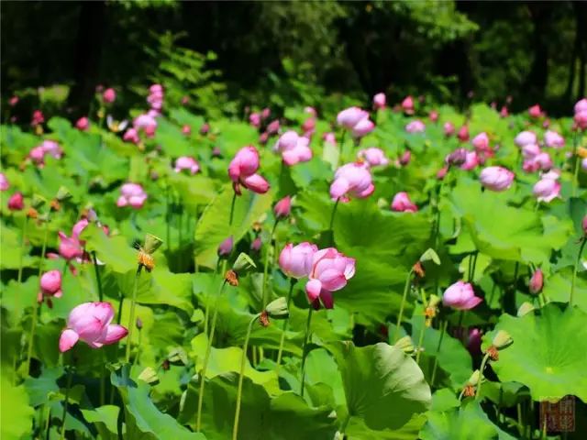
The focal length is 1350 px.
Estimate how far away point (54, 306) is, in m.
4.01
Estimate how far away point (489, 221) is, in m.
4.23
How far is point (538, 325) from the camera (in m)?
3.43
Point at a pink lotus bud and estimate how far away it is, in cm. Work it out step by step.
Pixel: (91, 326)
Edges: (61, 334), (121, 325)
Apparent size = sqrt((121 - 61)**2 + (334 - 325)**2) = 61 px
Actual size ~ 13.1 cm
Distance from the camera = focal length * actual size / apparent size = 1350 * 13.1 / 61 = 289.9 cm
